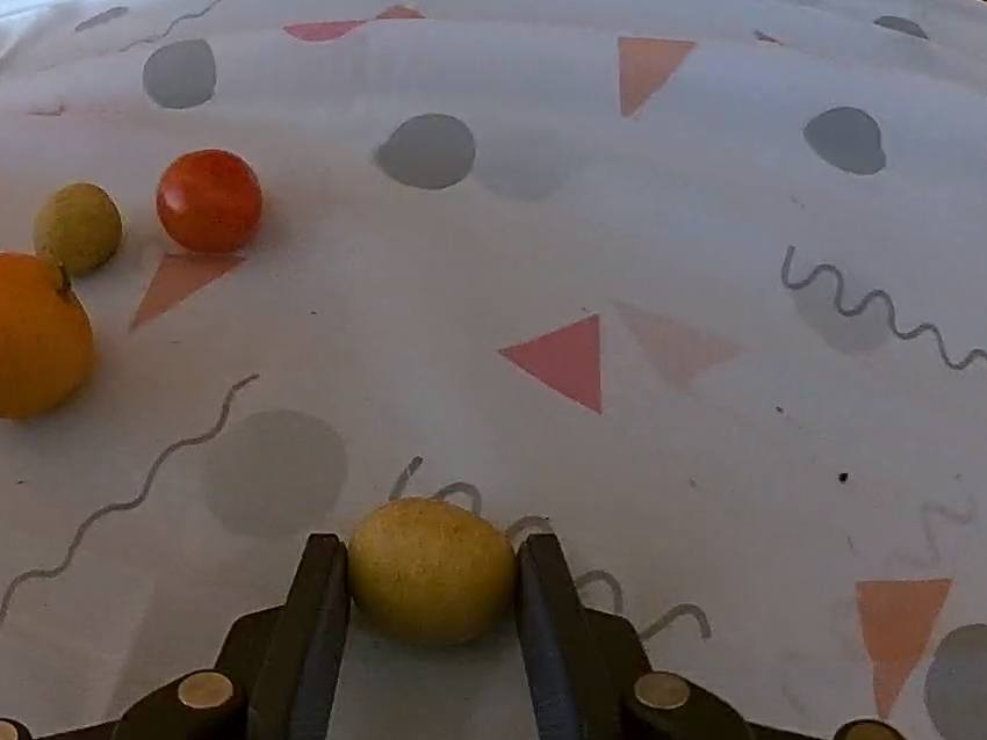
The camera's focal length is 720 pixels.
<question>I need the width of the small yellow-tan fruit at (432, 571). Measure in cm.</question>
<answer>2.7 cm</answer>
